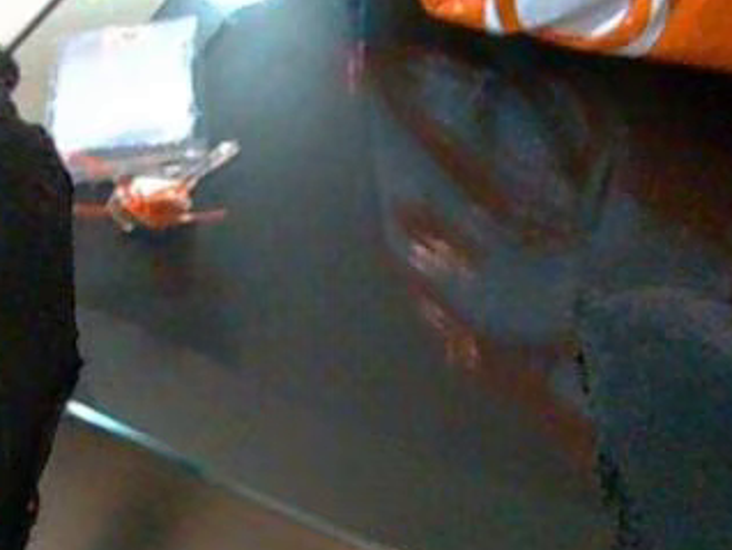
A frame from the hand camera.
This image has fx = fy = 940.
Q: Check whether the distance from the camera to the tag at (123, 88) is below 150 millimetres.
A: No.
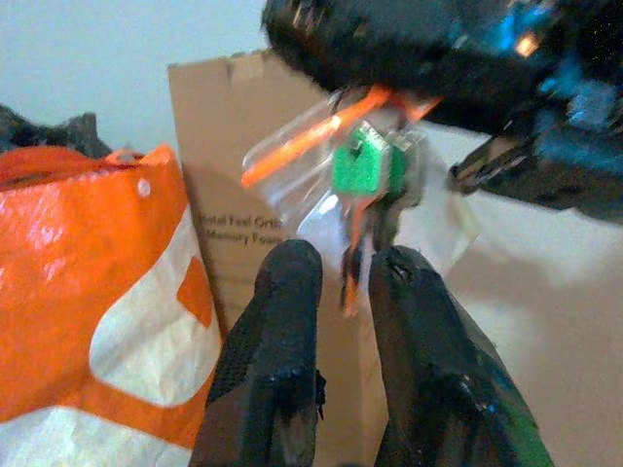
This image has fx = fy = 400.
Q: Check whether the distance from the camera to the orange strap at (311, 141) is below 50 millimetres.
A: No.
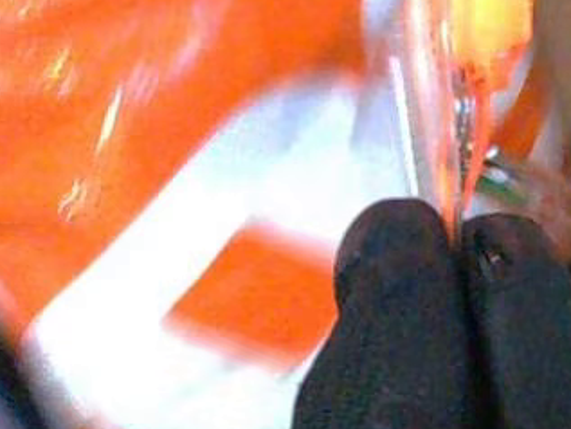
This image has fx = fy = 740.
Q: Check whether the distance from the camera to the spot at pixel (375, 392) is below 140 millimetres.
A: Yes.
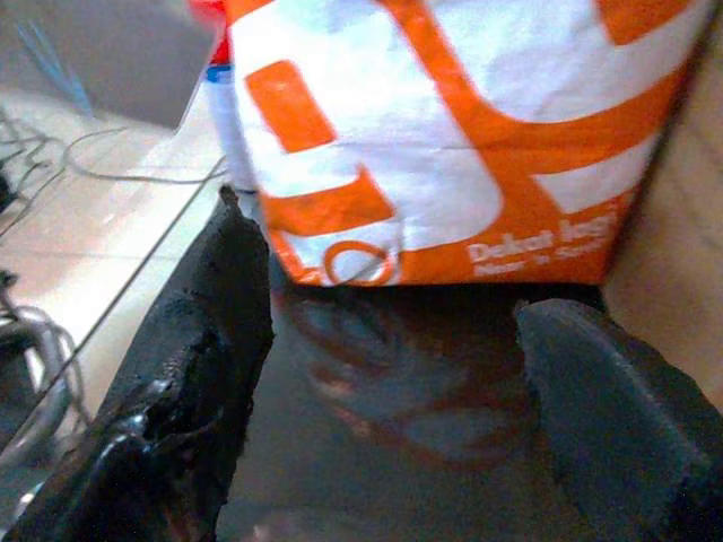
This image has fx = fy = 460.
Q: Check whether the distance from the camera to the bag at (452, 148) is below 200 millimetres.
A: No.
